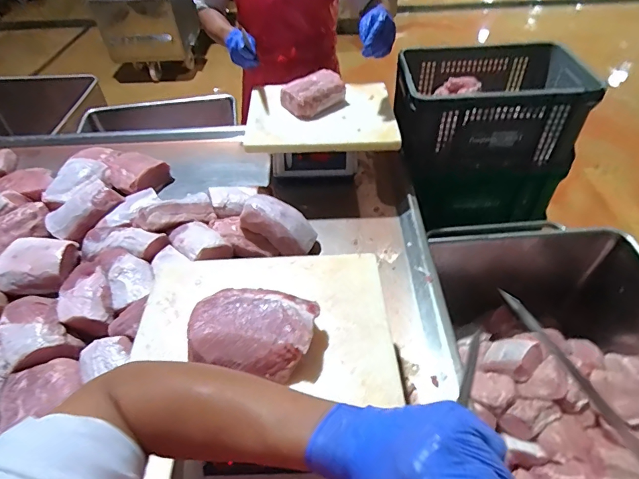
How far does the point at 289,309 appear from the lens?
0.581 metres

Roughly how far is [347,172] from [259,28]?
0.520 metres

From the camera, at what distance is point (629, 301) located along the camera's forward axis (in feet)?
3.766

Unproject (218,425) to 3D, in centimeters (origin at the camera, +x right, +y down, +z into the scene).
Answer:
(-7.7, 14.2, 31.5)

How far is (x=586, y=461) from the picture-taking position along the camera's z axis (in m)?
0.971

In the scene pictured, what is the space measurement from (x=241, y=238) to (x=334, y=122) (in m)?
0.373

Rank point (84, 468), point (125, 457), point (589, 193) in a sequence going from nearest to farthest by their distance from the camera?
point (84, 468) < point (125, 457) < point (589, 193)

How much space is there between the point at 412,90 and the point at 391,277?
1.906 ft

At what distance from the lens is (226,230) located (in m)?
0.920

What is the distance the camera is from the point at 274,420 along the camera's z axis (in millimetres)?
311

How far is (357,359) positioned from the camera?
572 millimetres

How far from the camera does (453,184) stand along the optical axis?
51.60 inches

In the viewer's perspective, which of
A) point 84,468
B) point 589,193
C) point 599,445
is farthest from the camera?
point 589,193

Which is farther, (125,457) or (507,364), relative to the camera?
(507,364)

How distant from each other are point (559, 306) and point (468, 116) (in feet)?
2.236

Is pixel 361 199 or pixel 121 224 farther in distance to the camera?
pixel 361 199

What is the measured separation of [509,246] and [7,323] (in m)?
1.176

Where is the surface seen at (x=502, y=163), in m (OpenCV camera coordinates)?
(0.546, -0.226, 1.267)

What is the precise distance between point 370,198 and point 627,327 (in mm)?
797

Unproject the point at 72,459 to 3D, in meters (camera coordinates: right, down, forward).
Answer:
(-0.164, 0.146, 0.271)

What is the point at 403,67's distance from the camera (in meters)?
1.245

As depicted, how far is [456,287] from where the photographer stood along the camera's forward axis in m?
1.283

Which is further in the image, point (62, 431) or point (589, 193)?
point (589, 193)
